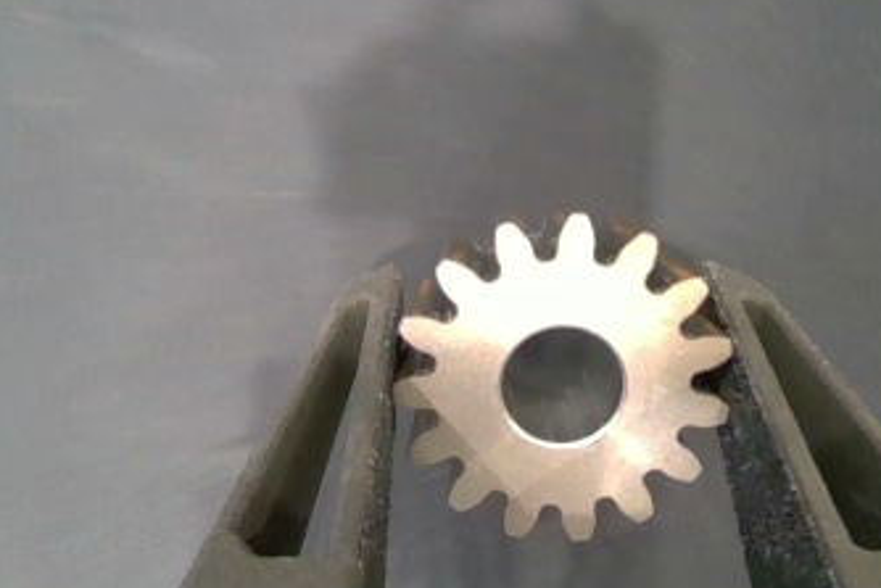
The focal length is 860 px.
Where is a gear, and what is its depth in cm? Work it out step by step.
Location: (576, 296)
Edge pixels: (557, 506), (570, 217)
Size in the image = sqrt((570 - 557)**2 + (506 - 217)**2) = 289 px
Actual size ~ 3.8 cm
Distance = focal length * actual size / size in the image = 860 * 3.8 / 289 = 11.3 cm
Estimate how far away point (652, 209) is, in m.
0.15
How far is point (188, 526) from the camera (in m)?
0.18
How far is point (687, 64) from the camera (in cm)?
14.9
